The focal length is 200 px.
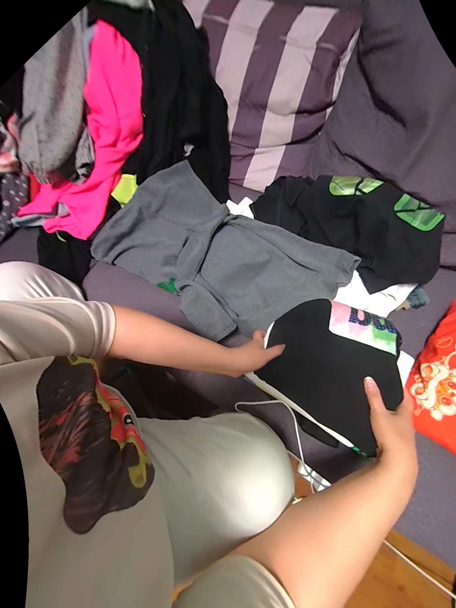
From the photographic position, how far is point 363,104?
0.481 metres

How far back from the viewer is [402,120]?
457mm

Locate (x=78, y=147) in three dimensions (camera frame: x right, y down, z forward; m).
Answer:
(-0.402, -0.422, 0.543)

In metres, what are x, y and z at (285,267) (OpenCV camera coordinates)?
(0.166, -0.105, 0.582)

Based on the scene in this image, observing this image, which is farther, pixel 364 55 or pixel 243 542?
pixel 364 55

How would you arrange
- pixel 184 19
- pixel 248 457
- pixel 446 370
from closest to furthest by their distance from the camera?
pixel 248 457 → pixel 446 370 → pixel 184 19

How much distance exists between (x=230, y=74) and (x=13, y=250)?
818 millimetres

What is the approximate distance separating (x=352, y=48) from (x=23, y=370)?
34.70 inches

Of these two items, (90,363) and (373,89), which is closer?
(90,363)

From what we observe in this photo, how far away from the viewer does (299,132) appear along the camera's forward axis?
589 millimetres

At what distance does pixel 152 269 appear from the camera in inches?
23.44

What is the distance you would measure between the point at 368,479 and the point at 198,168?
0.831 meters

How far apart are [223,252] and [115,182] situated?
15.16 inches

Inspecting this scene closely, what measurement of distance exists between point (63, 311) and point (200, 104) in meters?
0.631

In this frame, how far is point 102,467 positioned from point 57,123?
2.348 ft

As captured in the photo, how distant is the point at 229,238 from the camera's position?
59.6 cm

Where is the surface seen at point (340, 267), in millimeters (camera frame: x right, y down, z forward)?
(290, -94, 523)

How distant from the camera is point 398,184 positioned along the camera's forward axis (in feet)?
1.625

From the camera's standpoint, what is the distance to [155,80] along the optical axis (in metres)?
0.503

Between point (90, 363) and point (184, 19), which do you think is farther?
point (184, 19)

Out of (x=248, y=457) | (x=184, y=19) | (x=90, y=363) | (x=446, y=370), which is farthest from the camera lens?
(x=184, y=19)

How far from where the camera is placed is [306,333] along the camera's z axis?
1.344 ft

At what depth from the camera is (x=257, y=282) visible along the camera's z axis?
606 mm
